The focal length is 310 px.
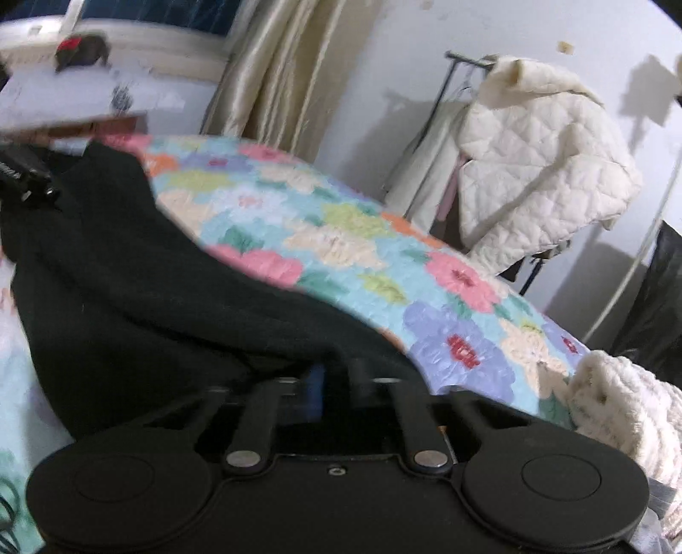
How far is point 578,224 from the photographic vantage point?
60.0 centimetres

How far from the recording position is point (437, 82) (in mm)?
1053

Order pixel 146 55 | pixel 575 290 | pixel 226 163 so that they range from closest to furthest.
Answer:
pixel 226 163 → pixel 146 55 → pixel 575 290

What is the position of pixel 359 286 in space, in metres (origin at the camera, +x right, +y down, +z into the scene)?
(0.026, -0.009, 0.330)

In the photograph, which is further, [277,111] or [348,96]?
[348,96]

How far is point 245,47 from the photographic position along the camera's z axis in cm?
75.8

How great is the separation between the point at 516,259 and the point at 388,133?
0.835m

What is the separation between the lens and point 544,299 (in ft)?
3.365

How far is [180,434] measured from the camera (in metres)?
0.060

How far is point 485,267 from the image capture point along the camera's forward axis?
740 millimetres

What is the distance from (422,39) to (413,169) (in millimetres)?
772

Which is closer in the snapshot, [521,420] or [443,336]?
[521,420]

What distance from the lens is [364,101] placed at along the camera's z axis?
1247 millimetres

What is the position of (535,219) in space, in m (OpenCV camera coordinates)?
(0.492, -0.185, 0.649)

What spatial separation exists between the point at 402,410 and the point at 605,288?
127.7cm

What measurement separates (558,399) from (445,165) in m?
0.692

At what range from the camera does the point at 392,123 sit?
121.7 centimetres

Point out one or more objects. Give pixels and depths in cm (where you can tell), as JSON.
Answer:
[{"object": "floral bedspread", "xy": [353, 238], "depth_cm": 43.4}, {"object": "white quilted jacket", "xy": [541, 170], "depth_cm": 66.7}, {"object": "fluffy cream knit", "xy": [627, 404]}, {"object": "black garment", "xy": [141, 290]}]
